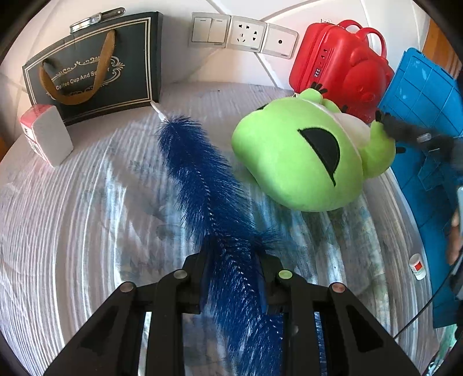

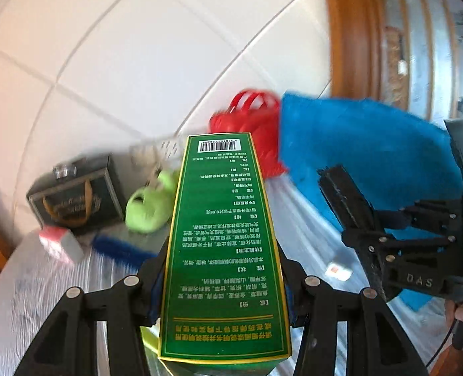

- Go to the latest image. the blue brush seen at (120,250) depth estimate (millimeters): 411
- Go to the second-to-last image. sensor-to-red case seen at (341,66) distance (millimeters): 236
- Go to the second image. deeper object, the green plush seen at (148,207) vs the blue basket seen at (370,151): green plush
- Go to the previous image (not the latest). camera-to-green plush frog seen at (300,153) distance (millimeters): 118
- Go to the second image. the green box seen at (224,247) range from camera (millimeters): 91
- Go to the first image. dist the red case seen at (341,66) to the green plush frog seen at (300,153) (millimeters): 314
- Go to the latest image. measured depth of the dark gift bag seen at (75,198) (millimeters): 419
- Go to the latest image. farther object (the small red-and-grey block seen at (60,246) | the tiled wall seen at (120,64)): tiled wall
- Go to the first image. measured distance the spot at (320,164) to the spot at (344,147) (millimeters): 27
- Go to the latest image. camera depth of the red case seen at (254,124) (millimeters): 558
